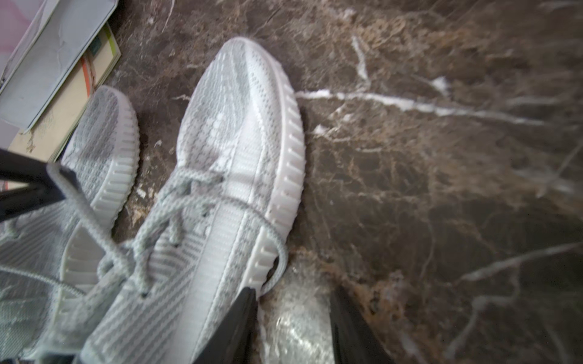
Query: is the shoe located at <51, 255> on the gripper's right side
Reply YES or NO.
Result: NO
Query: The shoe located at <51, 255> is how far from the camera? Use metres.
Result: Looks like 0.177m.
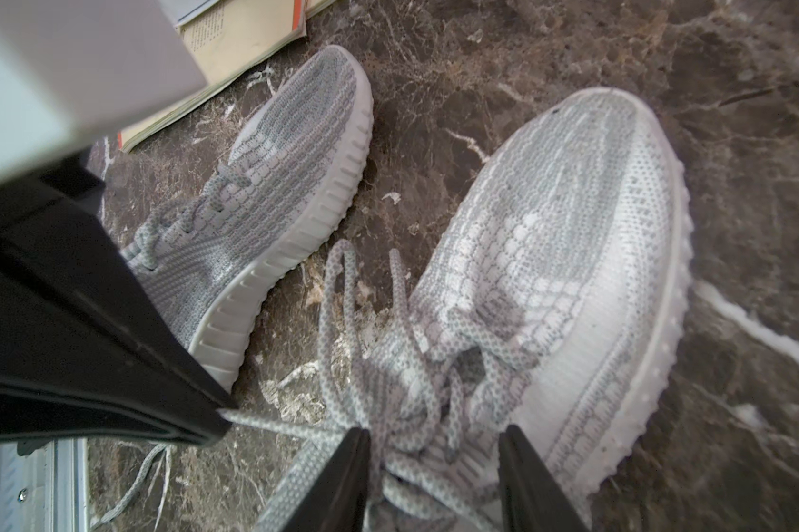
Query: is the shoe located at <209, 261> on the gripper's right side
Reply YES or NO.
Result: NO
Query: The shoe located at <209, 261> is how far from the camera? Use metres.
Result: Looks like 0.176m.
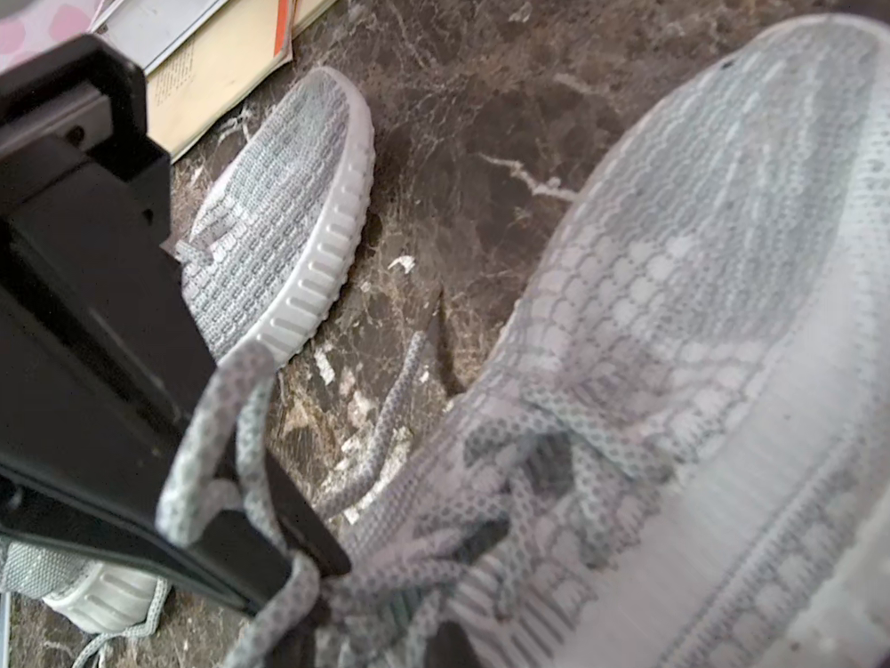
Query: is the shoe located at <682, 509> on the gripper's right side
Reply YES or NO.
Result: YES
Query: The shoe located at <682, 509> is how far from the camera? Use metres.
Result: Looks like 0.111m.
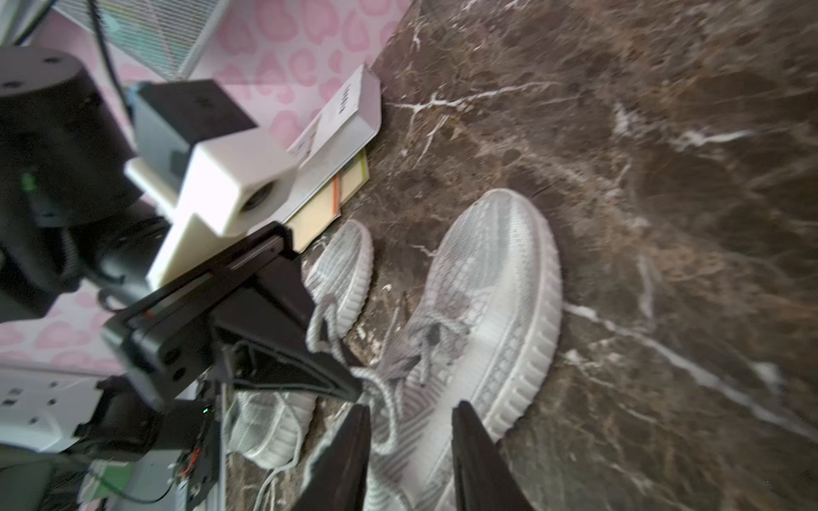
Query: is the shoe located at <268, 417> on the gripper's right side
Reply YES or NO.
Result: NO
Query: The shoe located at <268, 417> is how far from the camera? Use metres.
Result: Looks like 0.268m.
